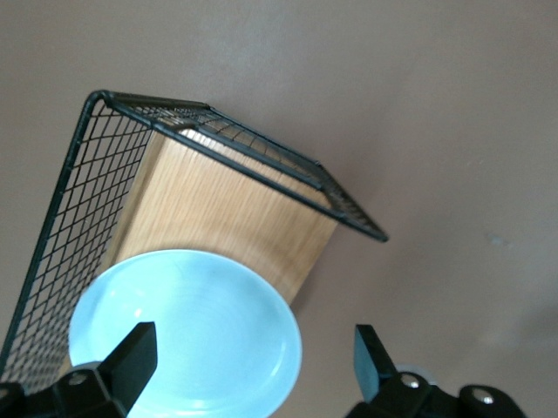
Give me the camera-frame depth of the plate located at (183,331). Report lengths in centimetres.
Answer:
About 28.0 centimetres from the camera.
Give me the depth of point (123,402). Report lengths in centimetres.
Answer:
About 11.7 centimetres from the camera.
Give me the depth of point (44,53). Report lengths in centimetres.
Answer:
About 36.5 centimetres from the camera.
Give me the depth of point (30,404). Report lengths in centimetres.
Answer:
About 10.1 centimetres from the camera.
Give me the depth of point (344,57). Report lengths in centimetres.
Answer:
About 37.6 centimetres from the camera.
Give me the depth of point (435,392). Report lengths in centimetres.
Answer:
About 10.2 centimetres from the camera.
